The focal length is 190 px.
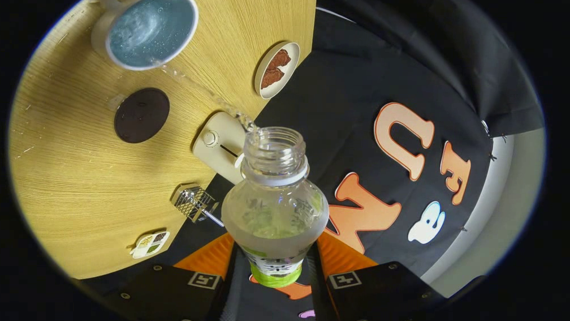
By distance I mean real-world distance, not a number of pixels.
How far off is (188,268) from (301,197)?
0.08m

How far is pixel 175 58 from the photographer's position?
0.19 m

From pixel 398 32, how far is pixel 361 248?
1.12 meters

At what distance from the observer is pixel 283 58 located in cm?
45.4

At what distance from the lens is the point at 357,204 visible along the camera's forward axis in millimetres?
611

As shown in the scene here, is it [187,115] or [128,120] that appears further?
[187,115]

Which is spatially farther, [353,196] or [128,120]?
[353,196]

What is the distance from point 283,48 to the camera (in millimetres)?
409

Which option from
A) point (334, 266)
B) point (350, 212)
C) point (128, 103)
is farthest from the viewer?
point (350, 212)

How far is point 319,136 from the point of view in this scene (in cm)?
64.6

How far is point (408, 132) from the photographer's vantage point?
64.8 centimetres

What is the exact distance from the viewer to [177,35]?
3.92 inches

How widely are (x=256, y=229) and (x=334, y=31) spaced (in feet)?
3.40

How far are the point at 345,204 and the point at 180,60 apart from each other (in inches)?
25.48

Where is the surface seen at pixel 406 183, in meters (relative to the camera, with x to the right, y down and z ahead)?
(0.482, 0.112, 0.620)

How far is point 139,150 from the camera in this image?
24.1 cm

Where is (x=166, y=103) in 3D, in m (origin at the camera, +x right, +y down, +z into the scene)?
(-0.185, -0.100, 0.235)

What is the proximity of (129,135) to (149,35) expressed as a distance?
170 mm

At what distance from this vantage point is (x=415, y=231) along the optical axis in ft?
1.94

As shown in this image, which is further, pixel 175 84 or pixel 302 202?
pixel 175 84

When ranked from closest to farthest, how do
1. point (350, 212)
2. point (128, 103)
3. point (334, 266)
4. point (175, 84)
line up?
point (334, 266) → point (128, 103) → point (175, 84) → point (350, 212)

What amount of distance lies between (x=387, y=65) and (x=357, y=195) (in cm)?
70.5

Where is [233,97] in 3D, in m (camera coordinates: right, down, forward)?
(-0.125, -0.174, 0.413)
